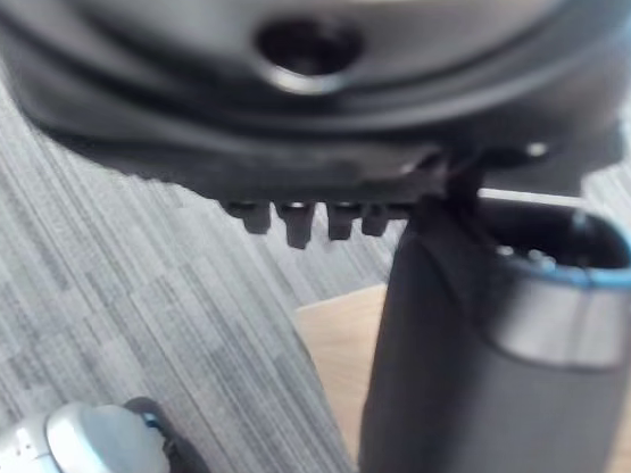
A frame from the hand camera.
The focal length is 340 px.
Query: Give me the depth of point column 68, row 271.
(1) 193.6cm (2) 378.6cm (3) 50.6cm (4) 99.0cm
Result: 3
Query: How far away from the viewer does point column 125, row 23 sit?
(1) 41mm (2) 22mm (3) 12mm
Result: 1
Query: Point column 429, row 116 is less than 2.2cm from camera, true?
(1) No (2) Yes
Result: 1
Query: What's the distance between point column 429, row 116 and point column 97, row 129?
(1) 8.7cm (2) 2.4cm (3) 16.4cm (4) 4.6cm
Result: 4
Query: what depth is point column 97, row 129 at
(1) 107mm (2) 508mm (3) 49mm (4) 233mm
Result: 3
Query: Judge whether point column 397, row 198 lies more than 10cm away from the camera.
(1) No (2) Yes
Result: 1
